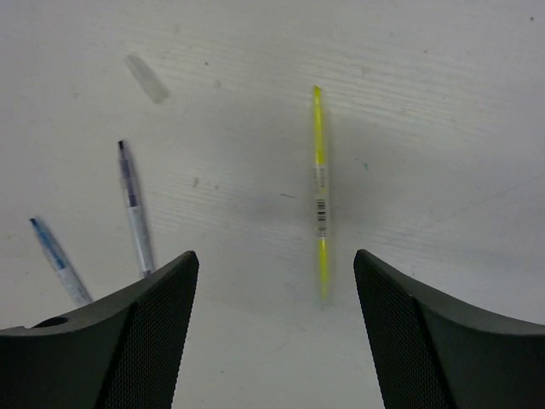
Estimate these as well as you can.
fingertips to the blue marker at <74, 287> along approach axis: 1.5 inches.
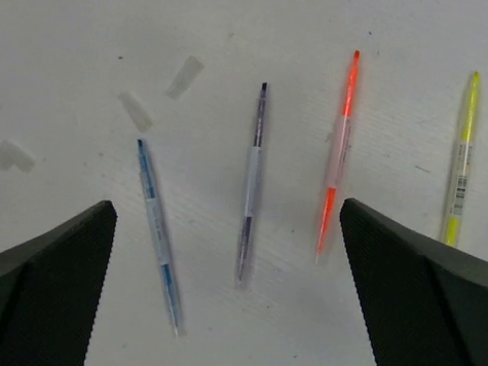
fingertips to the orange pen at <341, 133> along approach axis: 4.0 inches.
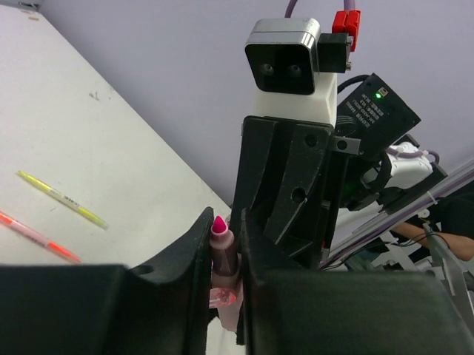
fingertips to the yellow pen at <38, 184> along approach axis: 7.4 inches.
